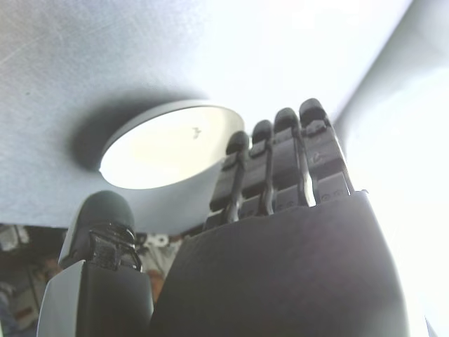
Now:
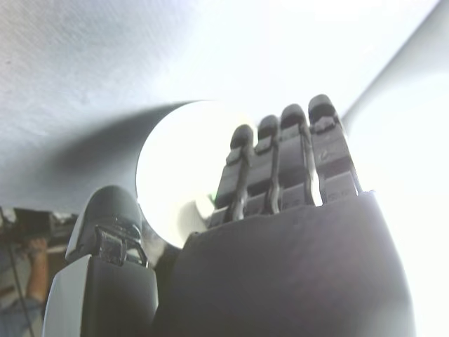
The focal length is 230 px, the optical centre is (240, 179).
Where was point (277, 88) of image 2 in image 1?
[268, 96]
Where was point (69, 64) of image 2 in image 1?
[79, 91]
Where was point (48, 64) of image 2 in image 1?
[61, 92]
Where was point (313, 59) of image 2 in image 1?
[299, 67]
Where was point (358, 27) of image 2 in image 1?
[338, 34]
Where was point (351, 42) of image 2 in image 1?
[333, 48]
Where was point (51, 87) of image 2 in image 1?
[64, 111]
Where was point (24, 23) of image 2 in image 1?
[41, 59]
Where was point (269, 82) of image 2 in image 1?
[259, 91]
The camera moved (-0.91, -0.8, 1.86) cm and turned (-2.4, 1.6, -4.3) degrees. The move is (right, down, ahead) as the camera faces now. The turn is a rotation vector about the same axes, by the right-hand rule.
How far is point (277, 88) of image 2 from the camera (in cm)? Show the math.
Match in image 1: (268, 96)
Lens distortion: small
Without the rotation = (268, 96) rotated by (2.4, -1.6, 4.3) degrees = (268, 87)
Disparity in x = 268 − 277 = -9 px, too small to triangulate
Depth by eye ≈ 31.5 cm
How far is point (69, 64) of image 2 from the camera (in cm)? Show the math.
Match in image 1: (79, 91)
Lens distortion: small
Without the rotation = (79, 91) rotated by (2.4, -1.6, 4.3) degrees = (74, 65)
Disparity in x = 74 − 69 = 5 px, too small to triangulate
Depth by eye ≈ 16.6 cm
